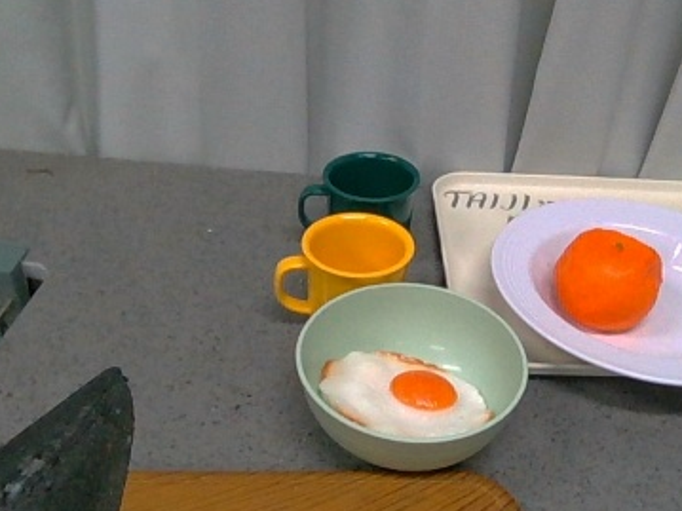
Is the fried egg beyond where the jaws end up after a 55 cm advance along their pointing direction? (yes/no)
=> no
Distance from the end of the fingers to the green bowl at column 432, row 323, please. Measure in centimeters.
=> approx. 39.5 cm
